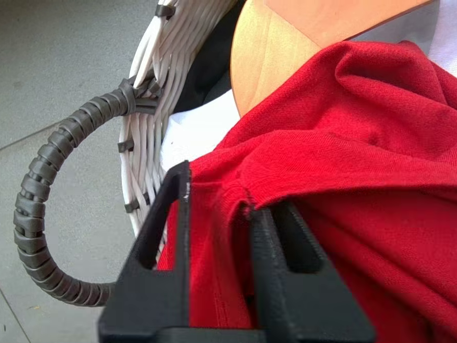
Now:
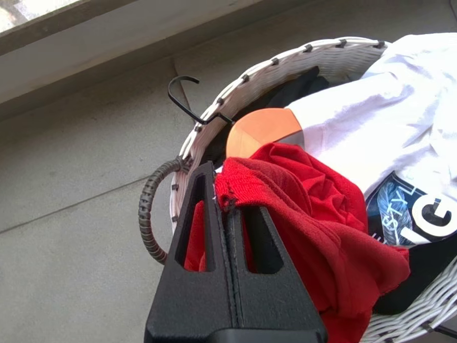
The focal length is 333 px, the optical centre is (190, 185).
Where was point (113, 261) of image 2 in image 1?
[109, 196]
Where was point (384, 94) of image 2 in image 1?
out of view
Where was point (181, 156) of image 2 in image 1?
[132, 80]
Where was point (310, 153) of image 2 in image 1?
[442, 64]
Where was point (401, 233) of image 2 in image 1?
out of view
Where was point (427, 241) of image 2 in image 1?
out of view
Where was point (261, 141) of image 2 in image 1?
[317, 38]
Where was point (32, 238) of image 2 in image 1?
[10, 168]
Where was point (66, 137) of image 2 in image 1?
[26, 29]
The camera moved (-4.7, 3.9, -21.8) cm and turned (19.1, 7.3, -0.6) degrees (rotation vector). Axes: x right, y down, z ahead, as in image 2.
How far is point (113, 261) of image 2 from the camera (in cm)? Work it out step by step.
Match in image 1: (109, 196)
Lens distortion: small
Without the rotation = (109, 196) rotated by (-19.1, -7.3, 0.6) degrees = (54, 315)
Disparity in x = 54 - 113 = -59 px
Pixels from centre = 54 - 190 = -136 px
Depth = (focal length × move right - pixels from centre × move ahead) / disparity = (333 × (-4.7) - (-136) × (-21.8)) / (-59) = (-1565.1 - 2964.8) / (-59) = -4529.9 / (-59) = 76.8 cm
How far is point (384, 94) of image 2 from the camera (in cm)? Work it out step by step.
Match in image 1: out of view, so can't triangulate
Depth by eye ≈ 36.7 cm
